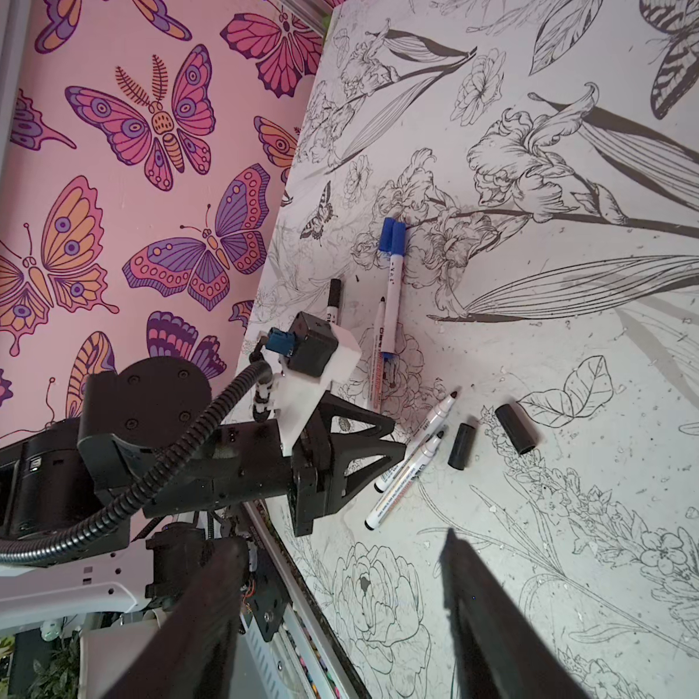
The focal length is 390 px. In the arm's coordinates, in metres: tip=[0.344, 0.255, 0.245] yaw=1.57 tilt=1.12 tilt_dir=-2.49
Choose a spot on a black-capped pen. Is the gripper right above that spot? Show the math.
Black-capped pen: pixel (334, 303)
Where the gripper would land: (641, 515)
Error right in the picture ≈ -0.273 m
Error up in the picture ≈ 0.218 m
Picture right, in the arm's axes = (cos(yaw), sin(yaw)) = (cos(1.57), sin(1.57)) = (0.001, 1.000)
Picture up, in the arm's axes = (-sin(yaw), cos(yaw)) = (-1.000, 0.001)
Move = error right × picture right + error up × picture up = -0.273 × (0.001, 1.000) + 0.218 × (-1.000, 0.001) = (-0.218, -0.273) m
New position = tip + move = (0.344, 0.255) + (-0.218, -0.273) = (0.126, -0.018) m
Distance to move = √((-0.218)² + (-0.273)²) = 0.349 m
Lined up (within 0.02 m)? 0.349 ≥ 0.02, so no
